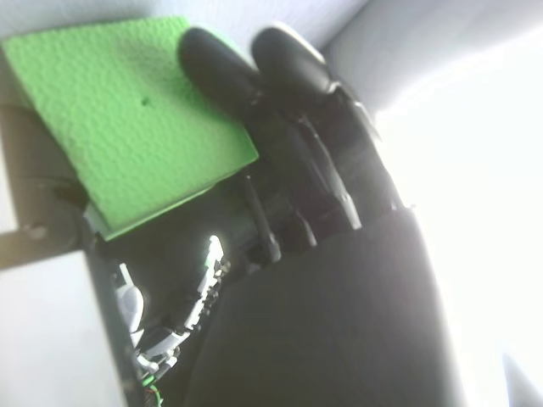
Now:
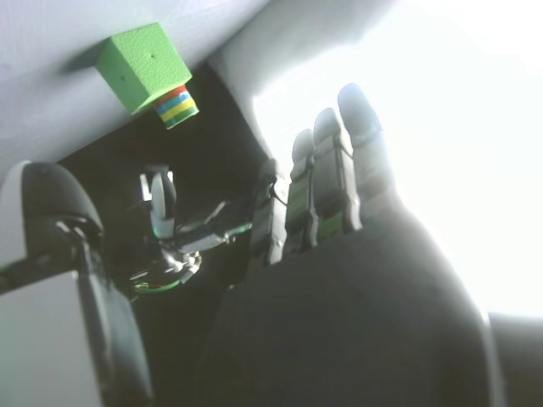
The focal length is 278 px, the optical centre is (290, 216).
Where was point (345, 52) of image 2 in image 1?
out of view
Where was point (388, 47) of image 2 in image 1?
out of view
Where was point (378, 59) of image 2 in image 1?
out of view
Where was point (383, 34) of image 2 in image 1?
out of view
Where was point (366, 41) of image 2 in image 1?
out of view
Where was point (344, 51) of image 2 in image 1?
out of view
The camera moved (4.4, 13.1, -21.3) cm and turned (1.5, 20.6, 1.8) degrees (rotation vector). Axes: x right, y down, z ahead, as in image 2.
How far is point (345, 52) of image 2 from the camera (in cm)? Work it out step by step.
Match in image 1: out of view, so can't triangulate
Depth: about 45.9 cm
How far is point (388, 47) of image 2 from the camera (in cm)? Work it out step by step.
Match in image 1: out of view, so can't triangulate
Depth: about 43.2 cm
